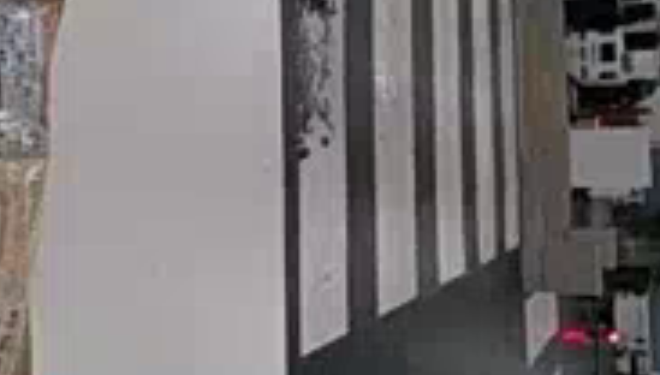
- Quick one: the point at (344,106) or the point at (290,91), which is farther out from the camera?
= point at (344,106)
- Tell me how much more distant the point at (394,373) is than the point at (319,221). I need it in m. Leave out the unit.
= 0.75
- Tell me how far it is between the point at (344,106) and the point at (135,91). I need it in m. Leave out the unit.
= 2.47
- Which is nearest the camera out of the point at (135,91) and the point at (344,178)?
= point at (135,91)
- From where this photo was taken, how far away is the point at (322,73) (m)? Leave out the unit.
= 2.70
